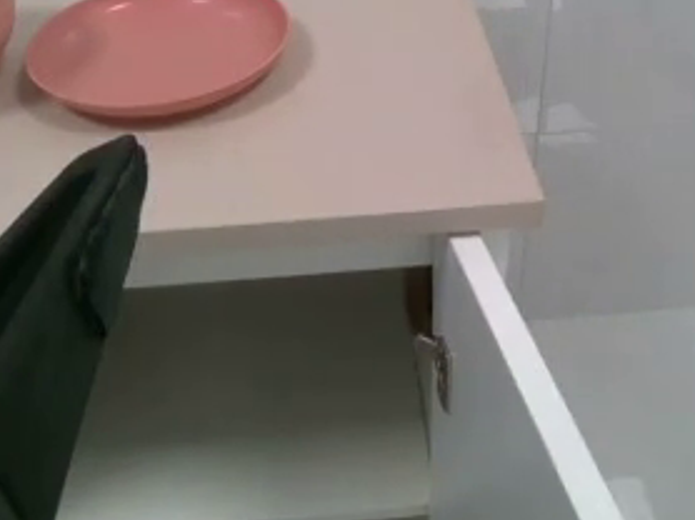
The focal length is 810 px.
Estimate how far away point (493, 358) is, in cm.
40.0
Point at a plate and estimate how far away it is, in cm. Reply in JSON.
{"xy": [158, 46], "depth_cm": 55.2}
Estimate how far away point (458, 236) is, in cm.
43.7
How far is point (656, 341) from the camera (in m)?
1.204
